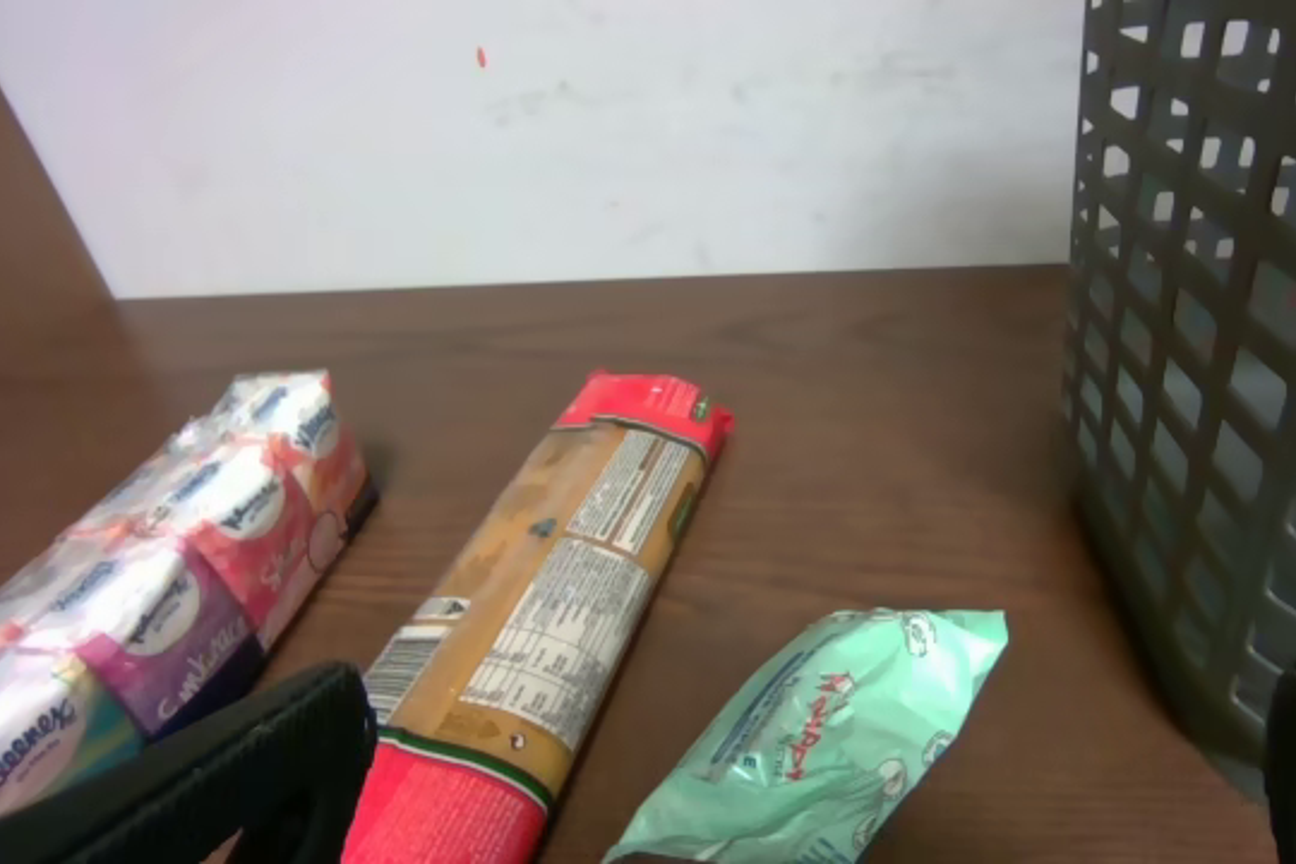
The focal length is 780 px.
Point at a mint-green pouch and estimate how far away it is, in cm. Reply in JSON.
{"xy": [826, 735], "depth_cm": 22.3}
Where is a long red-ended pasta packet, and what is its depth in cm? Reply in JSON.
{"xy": [548, 598], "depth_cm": 29.5}
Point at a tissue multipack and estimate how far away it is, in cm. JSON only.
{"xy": [150, 565], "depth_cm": 26.9}
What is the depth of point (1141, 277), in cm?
25.4
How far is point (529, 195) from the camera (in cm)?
58.5
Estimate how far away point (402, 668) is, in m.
0.28
